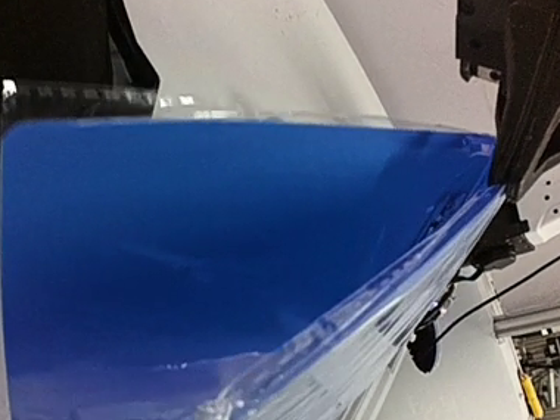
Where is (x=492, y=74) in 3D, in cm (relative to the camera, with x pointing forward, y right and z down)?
(23.1, 10.7, -6.9)

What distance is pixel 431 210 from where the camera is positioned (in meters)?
0.181

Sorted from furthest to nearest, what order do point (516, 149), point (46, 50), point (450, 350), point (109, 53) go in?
point (450, 350) > point (109, 53) > point (46, 50) > point (516, 149)

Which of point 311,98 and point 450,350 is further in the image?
point 450,350

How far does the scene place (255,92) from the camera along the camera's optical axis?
19.00 inches

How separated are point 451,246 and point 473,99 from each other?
0.624 metres

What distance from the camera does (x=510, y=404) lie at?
0.797 m

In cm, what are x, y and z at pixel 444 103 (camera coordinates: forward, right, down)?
(71.8, 24.6, -16.1)

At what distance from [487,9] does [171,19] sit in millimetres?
300

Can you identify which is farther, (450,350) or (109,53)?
(450,350)

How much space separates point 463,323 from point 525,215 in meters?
0.248

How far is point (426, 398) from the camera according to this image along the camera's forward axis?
1.796ft

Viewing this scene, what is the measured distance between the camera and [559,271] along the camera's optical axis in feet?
2.447

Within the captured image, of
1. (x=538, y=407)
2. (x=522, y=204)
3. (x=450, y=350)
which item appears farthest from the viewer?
(x=538, y=407)

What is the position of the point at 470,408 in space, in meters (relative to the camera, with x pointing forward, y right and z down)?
(0.646, 0.278, 0.279)

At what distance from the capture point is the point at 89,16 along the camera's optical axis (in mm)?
240

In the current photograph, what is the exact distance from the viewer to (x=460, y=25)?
0.218 m

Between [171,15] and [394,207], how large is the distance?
33.5 centimetres

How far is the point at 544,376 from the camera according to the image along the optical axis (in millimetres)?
2699

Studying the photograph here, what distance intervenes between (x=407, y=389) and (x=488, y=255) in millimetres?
176

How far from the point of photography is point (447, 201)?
0.185 metres

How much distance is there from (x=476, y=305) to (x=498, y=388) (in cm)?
15.5

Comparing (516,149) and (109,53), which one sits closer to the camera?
(516,149)
